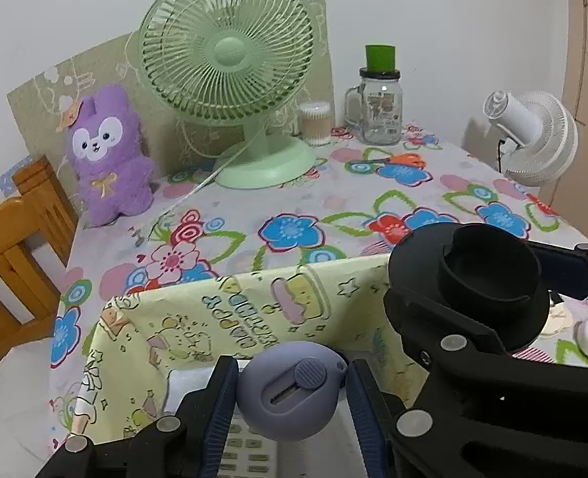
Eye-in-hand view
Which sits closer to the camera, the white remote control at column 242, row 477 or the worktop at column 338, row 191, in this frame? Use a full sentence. Comparing the white remote control at column 242, row 477 and the worktop at column 338, row 191, the smaller distance from the camera belongs to the white remote control.
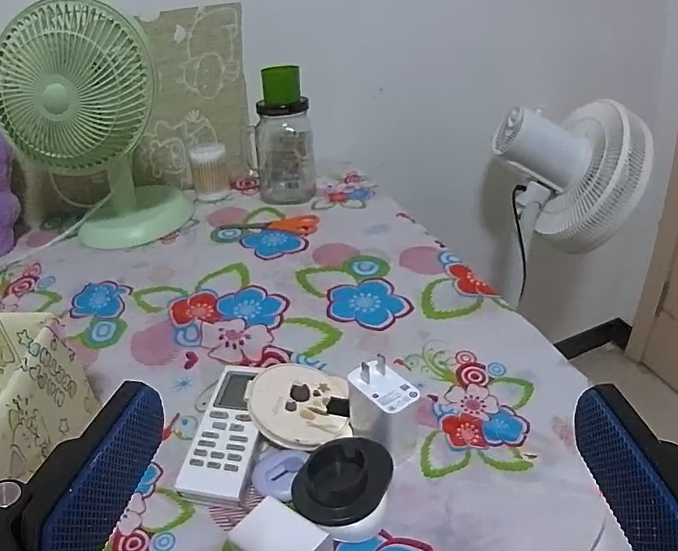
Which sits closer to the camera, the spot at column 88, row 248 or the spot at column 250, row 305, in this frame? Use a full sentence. Comparing the spot at column 88, row 248 and the spot at column 250, row 305, the smaller distance from the camera belongs to the spot at column 250, row 305.
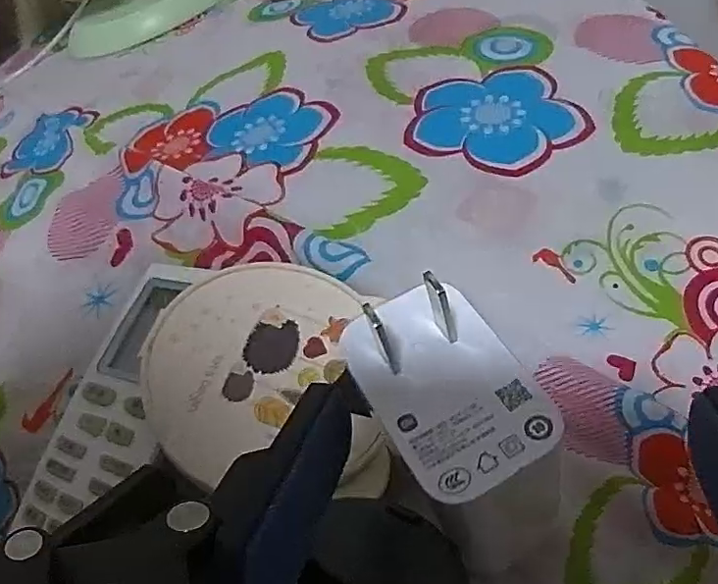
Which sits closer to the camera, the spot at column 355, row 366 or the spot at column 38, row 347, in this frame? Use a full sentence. Comparing the spot at column 355, row 366 and the spot at column 38, row 347, the smaller distance from the camera belongs to the spot at column 355, row 366.
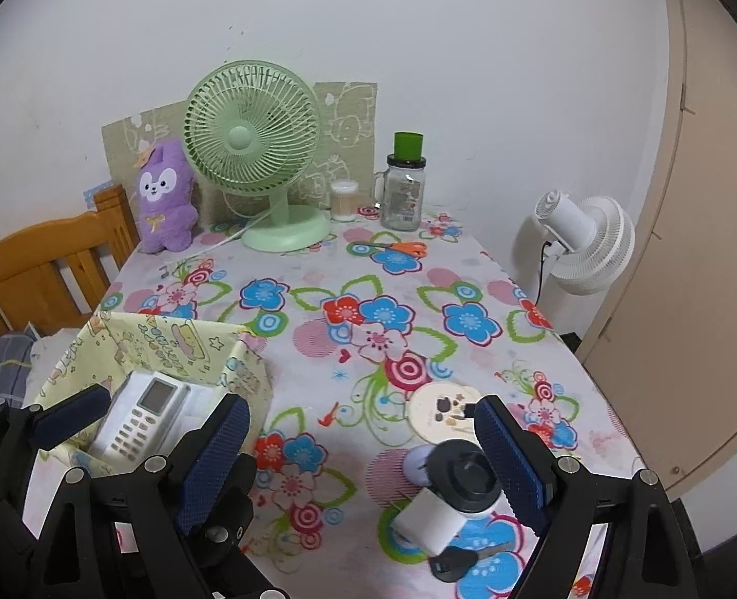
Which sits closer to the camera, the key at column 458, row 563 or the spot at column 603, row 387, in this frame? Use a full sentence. Comparing the key at column 458, row 563 and the spot at column 603, row 387, the smaller distance from the camera belongs to the key at column 458, row 563.
